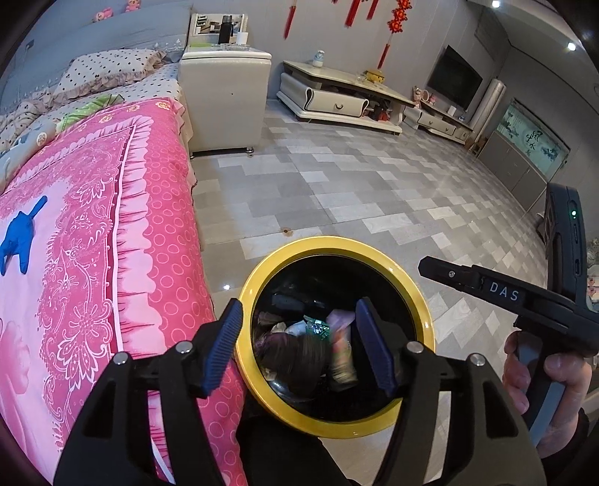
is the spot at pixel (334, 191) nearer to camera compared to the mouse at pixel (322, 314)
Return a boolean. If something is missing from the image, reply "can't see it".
can't see it

